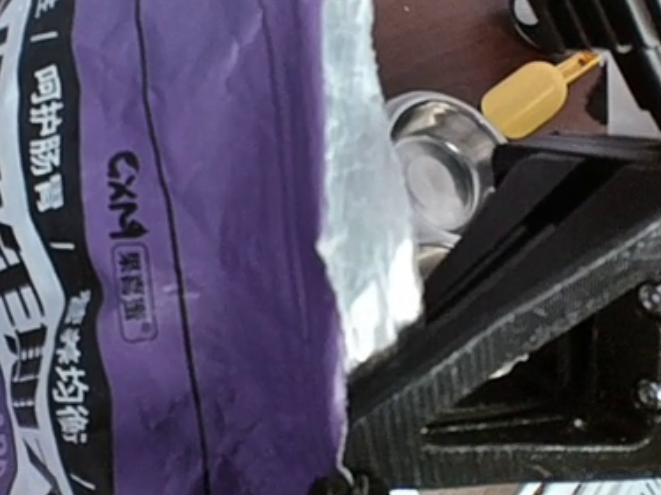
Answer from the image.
Using depth, how far is point 630,214 from point 201,97?
8.4 centimetres

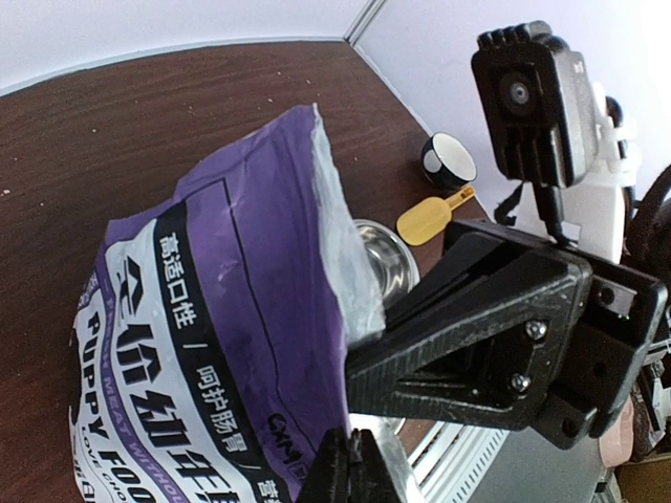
Using depth, how far is point 625,320 from point 224,223?
14.7 centimetres

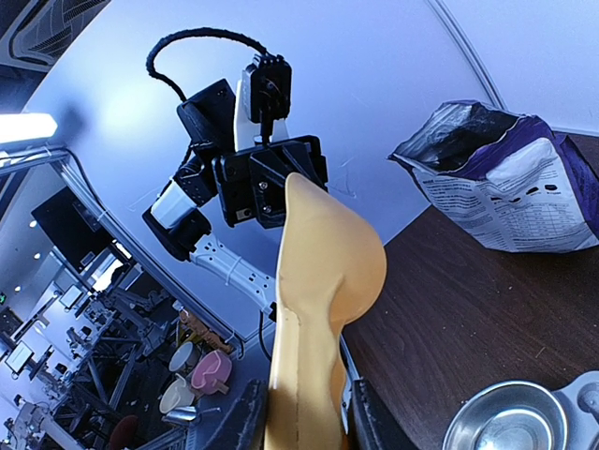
Using depth, how far is point 80,287 from point 286,414?
465.8 centimetres

